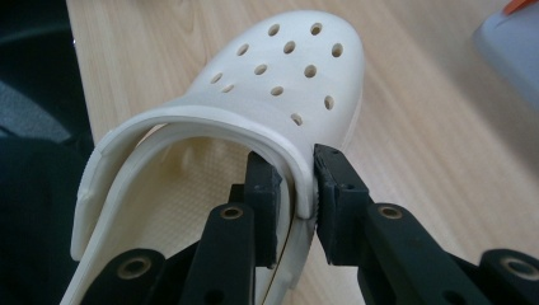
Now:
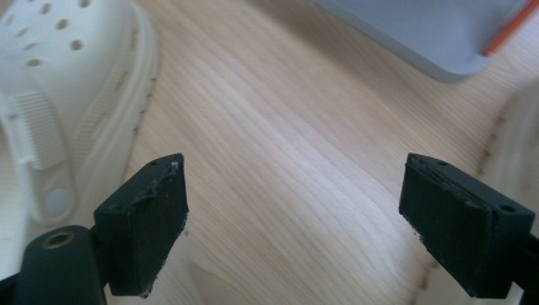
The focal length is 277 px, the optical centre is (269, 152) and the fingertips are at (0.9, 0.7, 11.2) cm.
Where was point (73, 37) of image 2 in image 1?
[326, 92]
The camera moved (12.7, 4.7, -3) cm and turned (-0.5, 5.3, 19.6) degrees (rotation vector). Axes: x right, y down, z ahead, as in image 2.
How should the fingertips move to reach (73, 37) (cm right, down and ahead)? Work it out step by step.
Same point in image 1: (326, 92)
Lens distortion: small
Without the rotation = (326, 92) rotated by (0.5, -5.3, -19.6) degrees = (277, 79)
Shift in x = 277 - 73 = 204 px
Pixels from centre = 277 - 269 = 8 px
Depth = (focal length * move right - pixels from centre * move ahead) / shift = (277 * 12.7 - 8 * (-3)) / 204 = (3517.9 - (-24)) / 204 = 3541.9 / 204 = 17.4 cm
Right of the camera = (x - centre x) * depth / focal length = (73 - 269) * 17.4 / 277 = -12.3 cm
Down from the camera = (y - centre y) * depth / focal length = (37 - 152) * 17.4 / 277 = -7.2 cm
From the fingertips = (right, down, depth) - fingertips = (-12.3, -7.2, 17.4) - (0.9, 0.7, 11.2) = (-13.2, -7.9, 6.2) cm
Between the fingers? no
